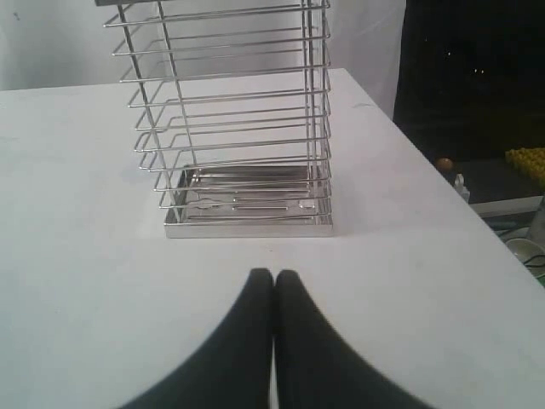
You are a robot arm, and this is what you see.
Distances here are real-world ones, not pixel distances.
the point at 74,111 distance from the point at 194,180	30.7 cm
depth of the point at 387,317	31.5 cm
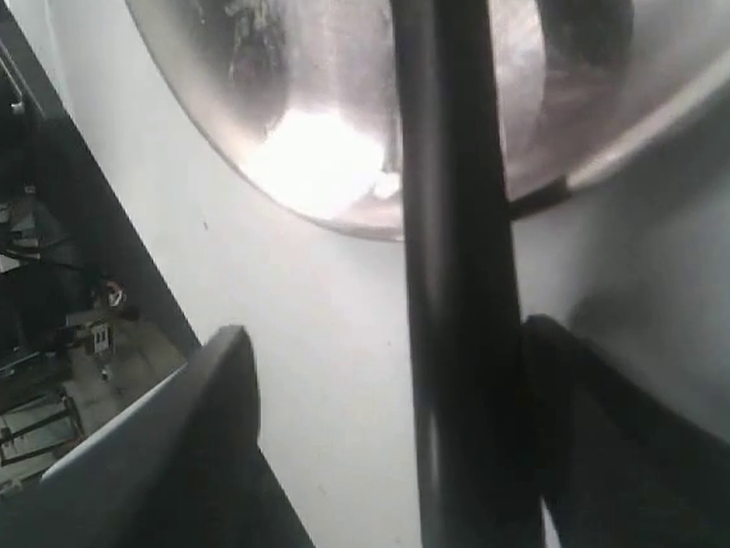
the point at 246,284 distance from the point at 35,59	31.3 cm
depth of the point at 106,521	6.8 cm
